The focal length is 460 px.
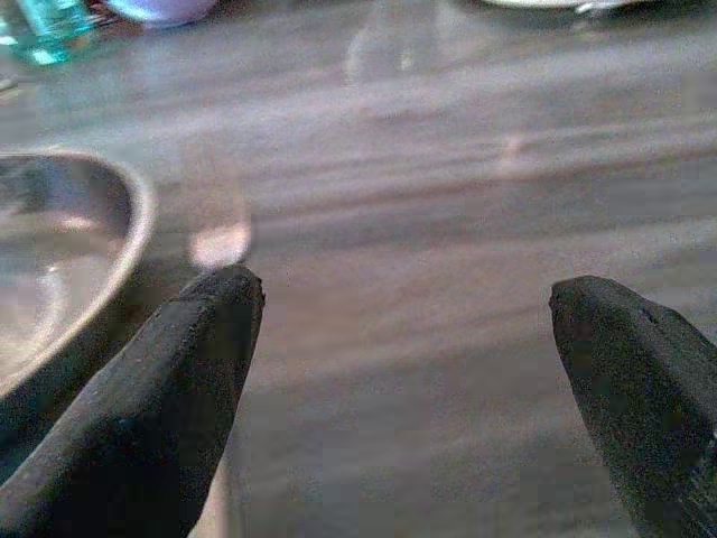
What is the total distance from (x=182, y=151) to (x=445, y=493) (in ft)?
0.703

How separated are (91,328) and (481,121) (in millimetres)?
192

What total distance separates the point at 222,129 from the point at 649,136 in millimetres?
215

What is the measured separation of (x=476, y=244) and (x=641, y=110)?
5.07 inches

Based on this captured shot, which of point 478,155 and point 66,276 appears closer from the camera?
point 66,276

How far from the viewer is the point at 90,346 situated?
13.3 cm

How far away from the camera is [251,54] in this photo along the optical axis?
35.8 cm

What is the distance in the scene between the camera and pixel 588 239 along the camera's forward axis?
15.4cm

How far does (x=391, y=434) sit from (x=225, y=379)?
0.166ft

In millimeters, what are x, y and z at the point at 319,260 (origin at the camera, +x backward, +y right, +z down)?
(-163, -14, -1)

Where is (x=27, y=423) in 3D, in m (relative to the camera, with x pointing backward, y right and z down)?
(-0.120, -0.089, 0.043)

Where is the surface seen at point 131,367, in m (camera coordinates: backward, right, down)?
(-0.063, -0.032, 0.015)

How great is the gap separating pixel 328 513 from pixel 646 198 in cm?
15.4

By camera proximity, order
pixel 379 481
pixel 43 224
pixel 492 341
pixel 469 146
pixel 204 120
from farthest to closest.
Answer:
pixel 204 120 > pixel 469 146 > pixel 43 224 > pixel 492 341 > pixel 379 481

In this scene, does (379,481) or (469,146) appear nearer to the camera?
(379,481)

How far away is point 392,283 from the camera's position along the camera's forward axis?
15.0cm

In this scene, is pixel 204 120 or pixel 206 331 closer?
pixel 206 331

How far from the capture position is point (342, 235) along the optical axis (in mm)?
172

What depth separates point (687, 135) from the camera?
194mm

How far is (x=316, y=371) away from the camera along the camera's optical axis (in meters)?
0.128

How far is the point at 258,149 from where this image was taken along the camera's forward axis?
233mm

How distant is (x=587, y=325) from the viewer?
0.088m

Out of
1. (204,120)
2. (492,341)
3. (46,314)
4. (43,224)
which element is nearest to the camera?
(492,341)
